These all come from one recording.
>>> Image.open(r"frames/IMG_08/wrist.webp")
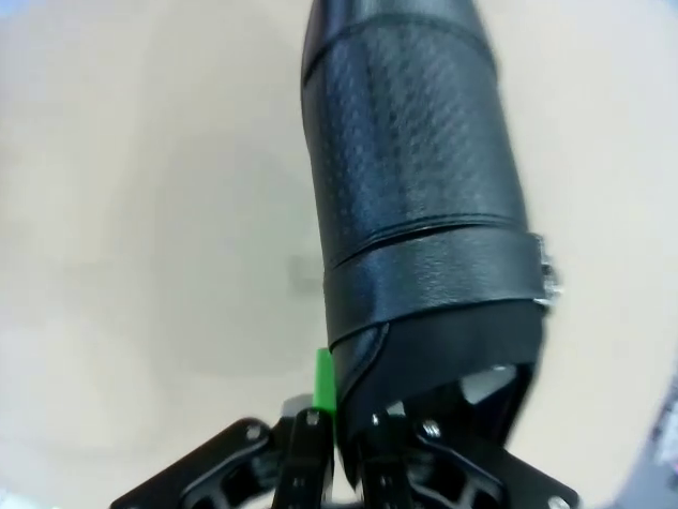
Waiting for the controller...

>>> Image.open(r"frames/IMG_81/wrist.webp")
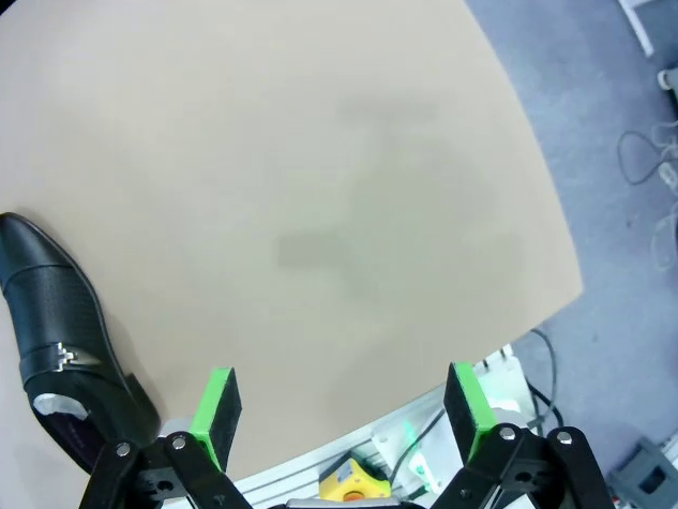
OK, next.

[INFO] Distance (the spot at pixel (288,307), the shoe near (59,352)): 8.1 inches
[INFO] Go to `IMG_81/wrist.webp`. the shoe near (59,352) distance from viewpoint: 9.9 inches
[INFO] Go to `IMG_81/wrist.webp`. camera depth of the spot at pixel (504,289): 14.1 inches
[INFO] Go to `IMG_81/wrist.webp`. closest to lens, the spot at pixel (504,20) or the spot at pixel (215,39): The spot at pixel (215,39)
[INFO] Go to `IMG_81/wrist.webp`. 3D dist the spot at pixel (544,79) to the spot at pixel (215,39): 52.6 inches
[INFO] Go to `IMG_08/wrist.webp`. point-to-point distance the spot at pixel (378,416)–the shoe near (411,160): 2.8 inches
